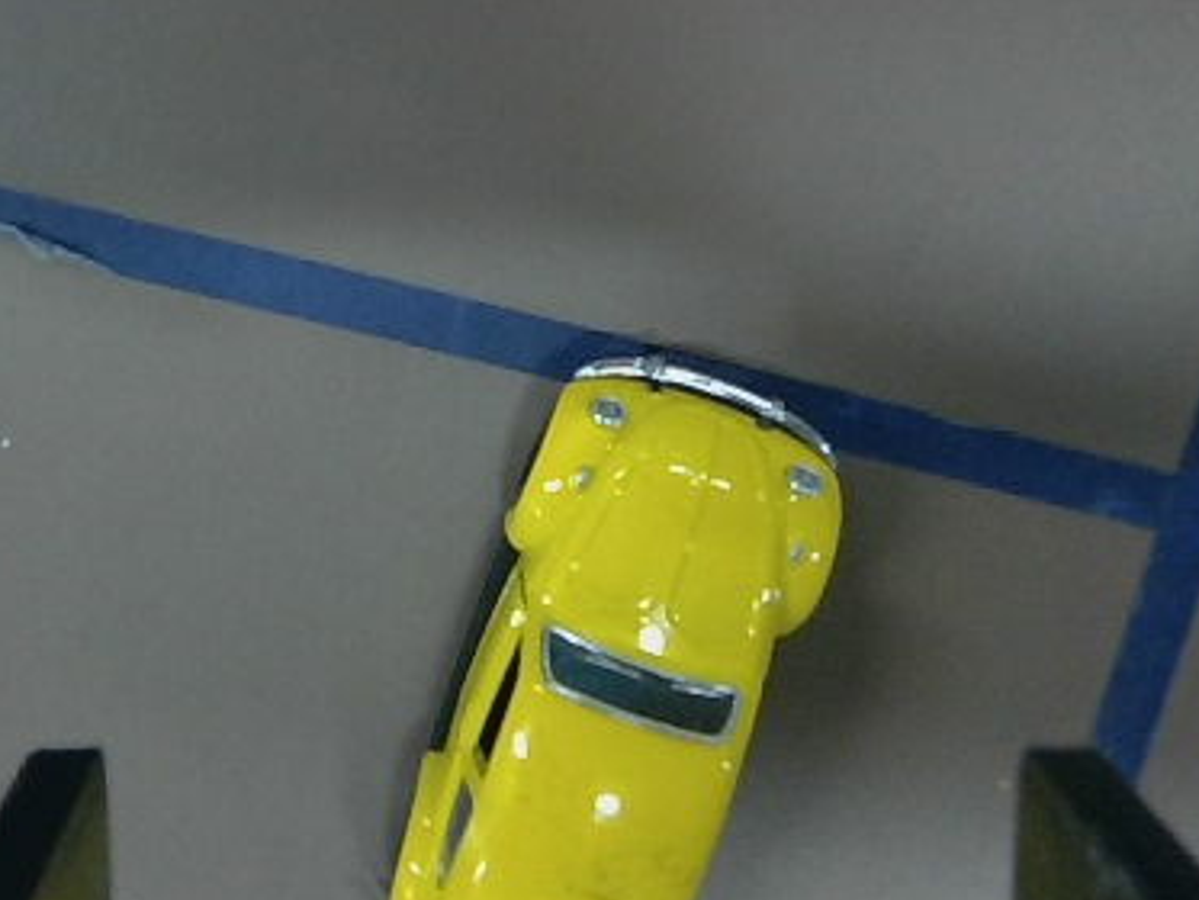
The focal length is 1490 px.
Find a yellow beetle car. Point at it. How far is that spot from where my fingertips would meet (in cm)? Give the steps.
Where the fingertips would meet: pixel (551, 783), depth: about 16.0 cm
Yellow beetle car: pixel (673, 525), depth: about 20.6 cm
Forward = object depth - fingertip depth = 20.6 - 16.0 = 4.6 cm
Right of the fingertips: about 2.0 cm
Down from the fingertips: about -1.9 cm
Straight-line distance = sqrt(forward^2 + right^2 + down^2) = sqrt(4.6^2 + 2.0^2 + (-1.9)^2) = 5.4 cm
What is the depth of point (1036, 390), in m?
0.230
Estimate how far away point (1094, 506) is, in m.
0.232
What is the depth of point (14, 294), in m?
0.238
